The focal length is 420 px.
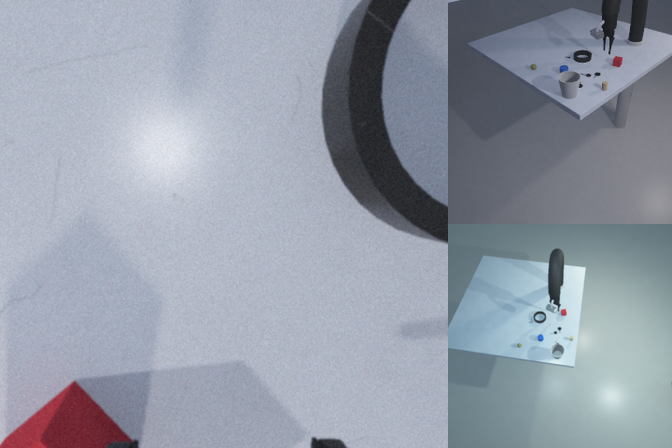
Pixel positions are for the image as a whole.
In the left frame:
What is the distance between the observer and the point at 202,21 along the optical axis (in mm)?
140

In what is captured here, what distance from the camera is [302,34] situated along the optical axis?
0.143m

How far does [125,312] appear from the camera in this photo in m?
0.147

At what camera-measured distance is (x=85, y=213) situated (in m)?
0.143

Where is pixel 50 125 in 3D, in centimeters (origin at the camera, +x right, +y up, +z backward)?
(-5.9, 3.3, -13.9)

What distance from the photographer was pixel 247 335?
0.151 metres

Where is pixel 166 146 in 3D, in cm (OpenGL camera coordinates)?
(-2.0, 2.6, -14.3)

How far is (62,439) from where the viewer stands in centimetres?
11.8

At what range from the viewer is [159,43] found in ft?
0.458

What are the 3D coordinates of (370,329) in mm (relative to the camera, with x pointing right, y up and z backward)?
(52, -38, -155)

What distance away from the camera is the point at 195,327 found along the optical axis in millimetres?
149

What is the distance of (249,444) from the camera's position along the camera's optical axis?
0.155 metres
